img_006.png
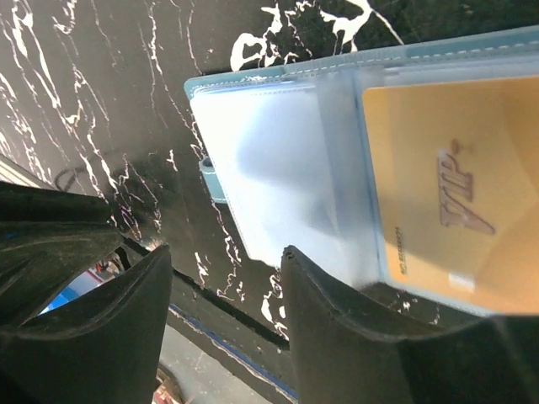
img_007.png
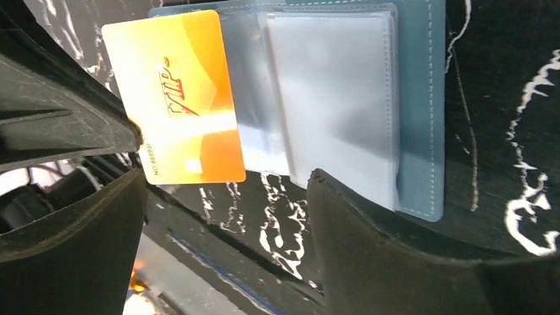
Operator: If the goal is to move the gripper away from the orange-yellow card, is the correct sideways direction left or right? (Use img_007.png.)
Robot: right
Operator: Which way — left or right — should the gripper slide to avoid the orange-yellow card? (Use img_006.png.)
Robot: left
